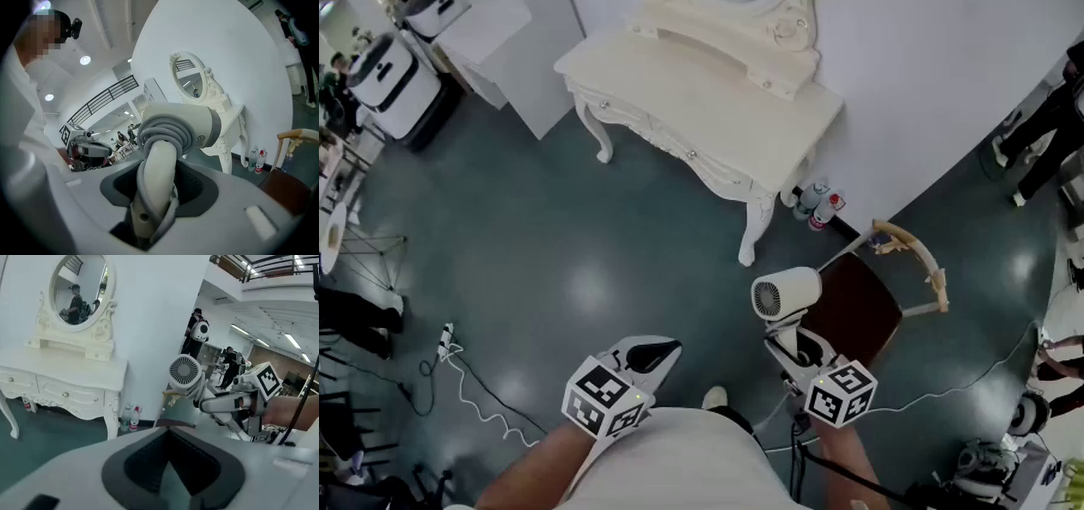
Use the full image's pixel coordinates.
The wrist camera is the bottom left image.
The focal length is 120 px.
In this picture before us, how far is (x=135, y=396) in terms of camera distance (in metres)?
1.11

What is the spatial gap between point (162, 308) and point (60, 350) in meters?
0.84

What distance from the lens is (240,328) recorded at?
388.5 centimetres

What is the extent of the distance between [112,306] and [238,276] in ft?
11.29

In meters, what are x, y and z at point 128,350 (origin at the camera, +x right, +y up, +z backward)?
(-0.250, 0.253, -0.901)

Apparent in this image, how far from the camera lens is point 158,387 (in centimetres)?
111.2

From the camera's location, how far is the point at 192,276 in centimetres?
71.2

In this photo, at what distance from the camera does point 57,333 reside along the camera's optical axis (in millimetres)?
704

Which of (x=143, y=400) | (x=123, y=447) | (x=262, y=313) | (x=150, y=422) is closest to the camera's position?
(x=123, y=447)

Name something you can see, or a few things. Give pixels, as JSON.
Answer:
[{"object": "oval mirror", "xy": [80, 282]}]

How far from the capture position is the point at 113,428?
2.306 ft

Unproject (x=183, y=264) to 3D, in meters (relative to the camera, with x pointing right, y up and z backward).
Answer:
(0.184, 0.916, -0.653)

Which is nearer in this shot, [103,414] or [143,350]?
[103,414]

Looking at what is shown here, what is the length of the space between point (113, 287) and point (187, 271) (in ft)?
1.91

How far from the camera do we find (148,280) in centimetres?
67.9

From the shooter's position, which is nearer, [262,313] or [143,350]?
[143,350]

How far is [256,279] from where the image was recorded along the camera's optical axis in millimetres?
1672

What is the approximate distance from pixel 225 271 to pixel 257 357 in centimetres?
396.0
